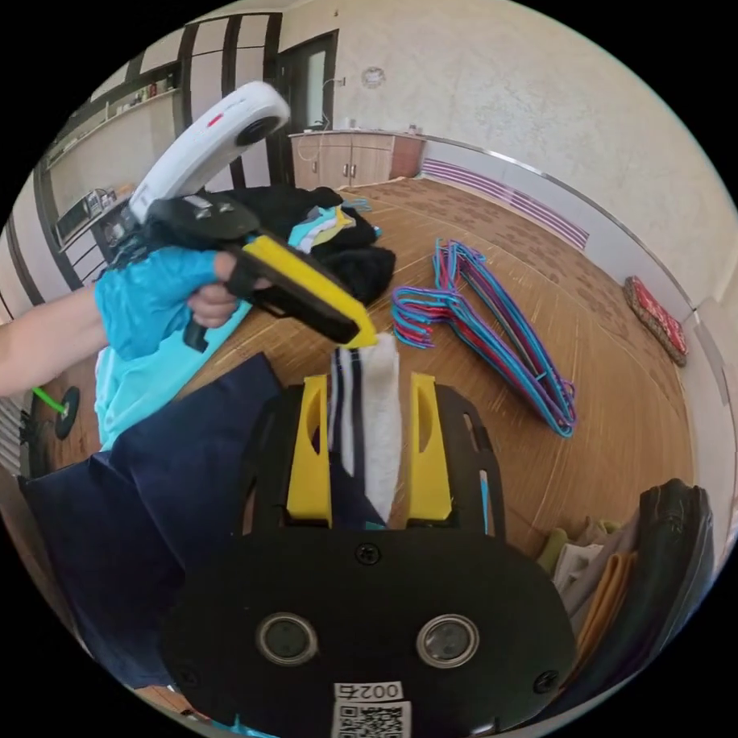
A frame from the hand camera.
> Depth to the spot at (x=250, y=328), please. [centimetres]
39.2
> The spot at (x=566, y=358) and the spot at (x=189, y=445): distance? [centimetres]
77.1
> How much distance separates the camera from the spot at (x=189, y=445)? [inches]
9.7
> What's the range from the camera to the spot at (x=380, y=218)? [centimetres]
76.7
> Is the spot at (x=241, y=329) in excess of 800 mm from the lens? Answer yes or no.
No.
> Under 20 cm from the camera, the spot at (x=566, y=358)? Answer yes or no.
No.
